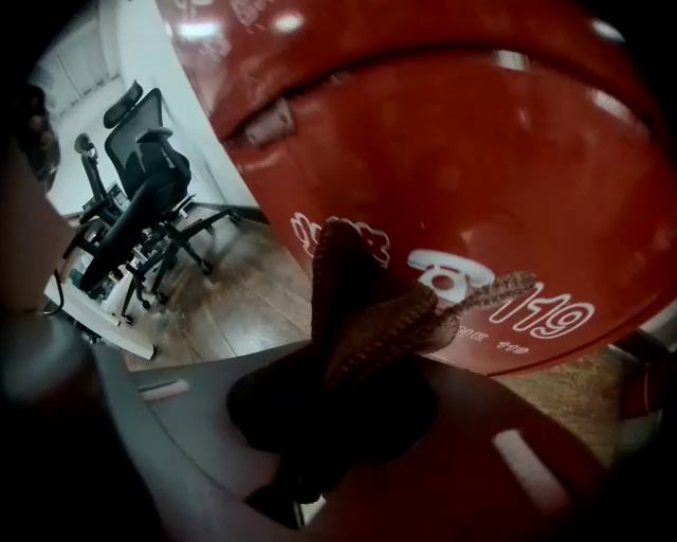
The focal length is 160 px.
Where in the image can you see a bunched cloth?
(370, 308)

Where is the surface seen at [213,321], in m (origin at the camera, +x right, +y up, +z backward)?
(-0.394, -0.165, -0.410)

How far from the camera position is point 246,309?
409 millimetres

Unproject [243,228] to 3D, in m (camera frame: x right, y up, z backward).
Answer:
(-0.461, 0.196, -0.696)

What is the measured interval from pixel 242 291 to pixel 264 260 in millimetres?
124

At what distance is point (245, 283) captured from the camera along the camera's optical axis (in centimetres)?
46.8

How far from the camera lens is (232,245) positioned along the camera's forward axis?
2.078 feet

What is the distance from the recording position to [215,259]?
1.966 ft

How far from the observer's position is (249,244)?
59.7 cm

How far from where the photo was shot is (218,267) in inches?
22.08

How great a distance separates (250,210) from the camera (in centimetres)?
66.1

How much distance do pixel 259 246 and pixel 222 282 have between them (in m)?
0.19

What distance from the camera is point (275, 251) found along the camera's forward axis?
1.722ft

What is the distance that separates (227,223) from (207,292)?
1.580 feet
